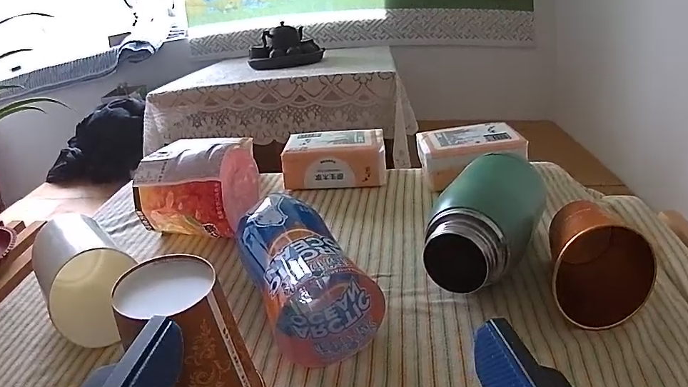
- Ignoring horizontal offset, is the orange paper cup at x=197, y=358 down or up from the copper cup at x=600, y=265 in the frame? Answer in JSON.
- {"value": "down"}
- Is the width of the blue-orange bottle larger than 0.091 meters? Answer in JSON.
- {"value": false}
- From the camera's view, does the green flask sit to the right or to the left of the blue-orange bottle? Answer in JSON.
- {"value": "right"}
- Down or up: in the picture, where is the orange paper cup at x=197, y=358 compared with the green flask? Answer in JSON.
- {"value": "down"}
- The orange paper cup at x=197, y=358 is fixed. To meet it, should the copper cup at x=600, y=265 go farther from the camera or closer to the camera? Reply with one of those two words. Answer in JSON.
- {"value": "closer"}
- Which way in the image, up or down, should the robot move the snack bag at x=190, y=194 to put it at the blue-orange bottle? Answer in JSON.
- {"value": "down"}
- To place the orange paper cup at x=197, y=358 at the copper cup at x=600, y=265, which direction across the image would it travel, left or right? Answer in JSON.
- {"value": "right"}
